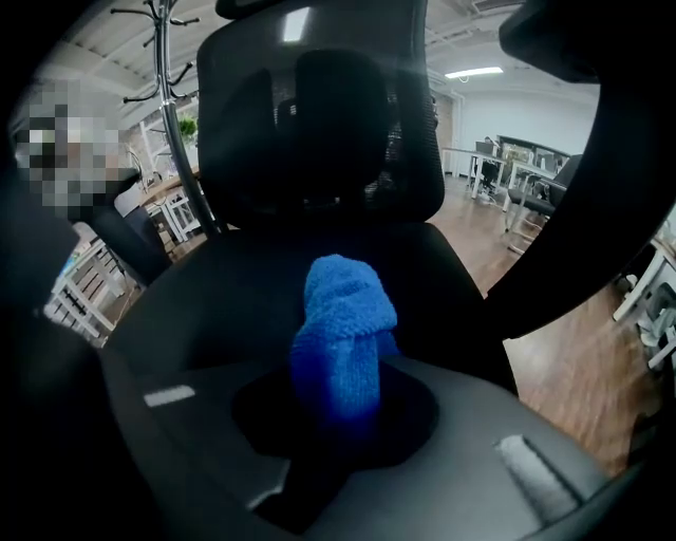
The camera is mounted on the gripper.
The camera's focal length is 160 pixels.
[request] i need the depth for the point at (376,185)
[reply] about 24.7 cm
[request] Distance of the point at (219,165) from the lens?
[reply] about 22.9 cm
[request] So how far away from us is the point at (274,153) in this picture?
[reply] about 21.7 cm
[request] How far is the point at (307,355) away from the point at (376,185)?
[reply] about 26.6 cm
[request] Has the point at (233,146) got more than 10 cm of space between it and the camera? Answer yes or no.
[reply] yes
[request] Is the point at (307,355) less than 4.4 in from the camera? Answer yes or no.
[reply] yes
